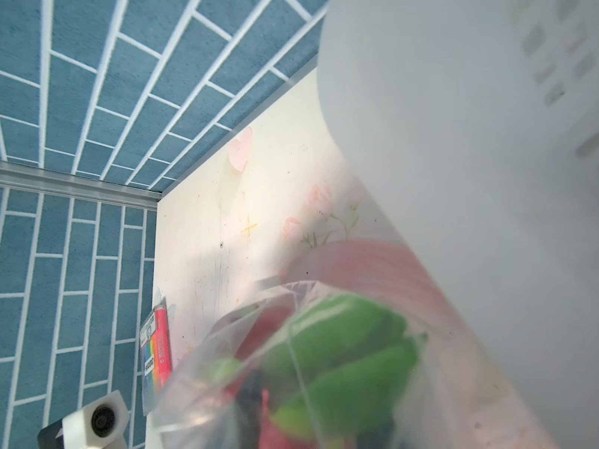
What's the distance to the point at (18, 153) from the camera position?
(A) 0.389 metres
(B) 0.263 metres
A
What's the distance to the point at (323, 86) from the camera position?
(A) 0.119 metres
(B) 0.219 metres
B
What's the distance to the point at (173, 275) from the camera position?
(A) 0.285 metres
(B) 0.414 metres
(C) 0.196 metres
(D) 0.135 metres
B
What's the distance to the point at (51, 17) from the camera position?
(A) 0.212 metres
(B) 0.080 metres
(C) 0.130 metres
A
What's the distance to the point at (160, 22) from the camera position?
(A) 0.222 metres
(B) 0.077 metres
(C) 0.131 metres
A
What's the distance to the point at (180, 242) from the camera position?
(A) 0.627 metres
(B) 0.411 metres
B
